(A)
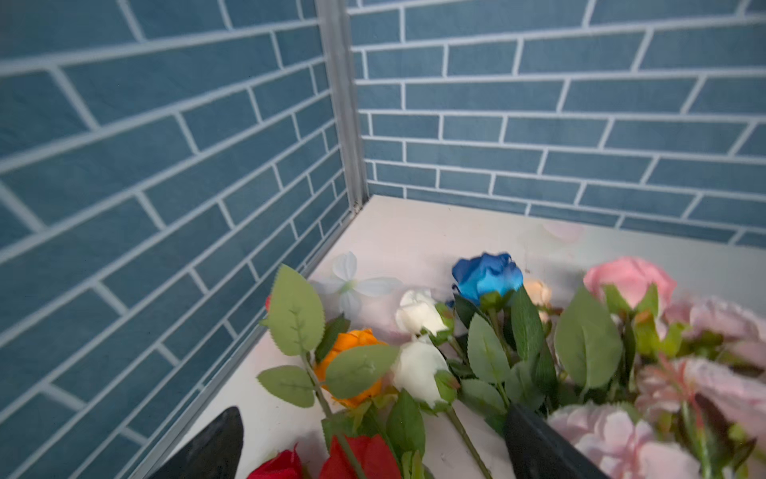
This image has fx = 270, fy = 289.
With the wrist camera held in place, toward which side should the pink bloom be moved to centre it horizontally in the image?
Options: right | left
left
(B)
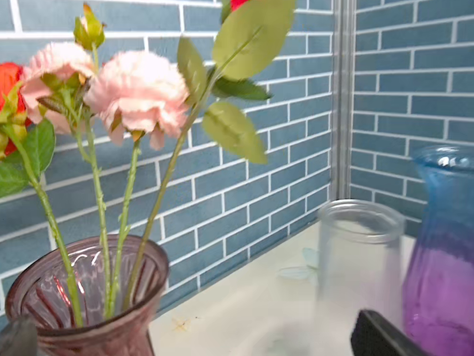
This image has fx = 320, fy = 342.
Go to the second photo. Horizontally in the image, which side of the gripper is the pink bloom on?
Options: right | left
left
